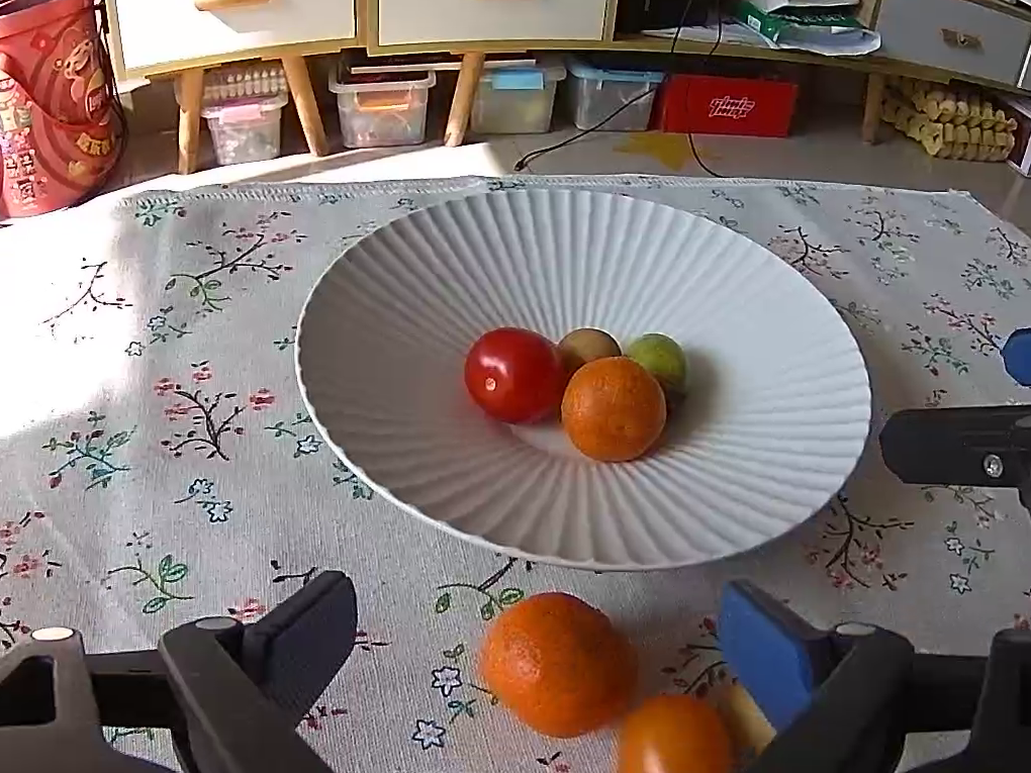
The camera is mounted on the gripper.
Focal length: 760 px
Give your best guess for how wide the smaller orange fruit at (614, 405) is.
It's about 3.6 cm across.

What's the minimum gripper opening that fits around the red tomato at (512, 369)?
3.6 cm or so.

Estimate depth: the white ribbed plate at (765, 438).
Depth: 26.1 cm.

So how far away from us is the floral cloth at (64, 423) in this picture?
Roughly 26.3 cm.

